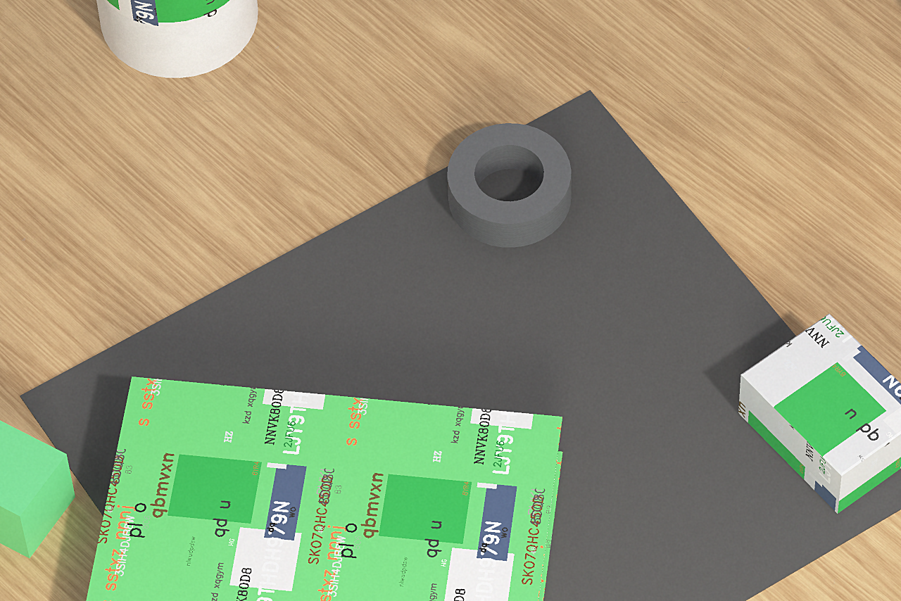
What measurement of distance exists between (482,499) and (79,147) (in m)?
0.288

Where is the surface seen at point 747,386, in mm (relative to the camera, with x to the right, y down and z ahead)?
(131, 38, 1737)

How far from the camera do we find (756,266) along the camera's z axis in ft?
5.935

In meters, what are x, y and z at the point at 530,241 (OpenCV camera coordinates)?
(0.037, -0.027, 1.815)

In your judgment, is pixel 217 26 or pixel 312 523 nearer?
pixel 312 523

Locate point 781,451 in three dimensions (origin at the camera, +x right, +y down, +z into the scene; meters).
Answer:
(0.146, 0.067, 1.746)

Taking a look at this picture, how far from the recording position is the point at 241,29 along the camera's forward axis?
187.5cm

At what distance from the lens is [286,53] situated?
1.885 m

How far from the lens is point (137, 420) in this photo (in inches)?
68.28

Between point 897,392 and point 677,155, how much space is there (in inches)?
7.18

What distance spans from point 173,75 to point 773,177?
0.948 feet

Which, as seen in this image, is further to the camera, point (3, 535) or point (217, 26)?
point (217, 26)

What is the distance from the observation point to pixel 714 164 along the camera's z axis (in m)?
1.842

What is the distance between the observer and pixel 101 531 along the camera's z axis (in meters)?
1.703

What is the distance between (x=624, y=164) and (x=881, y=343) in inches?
5.98

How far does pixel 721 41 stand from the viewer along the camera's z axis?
1.881m

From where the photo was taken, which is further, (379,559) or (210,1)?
(210,1)

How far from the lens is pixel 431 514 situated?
1.704 m

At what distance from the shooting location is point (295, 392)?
174.0 centimetres

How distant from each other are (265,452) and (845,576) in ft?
0.845

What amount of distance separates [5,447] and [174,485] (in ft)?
0.250
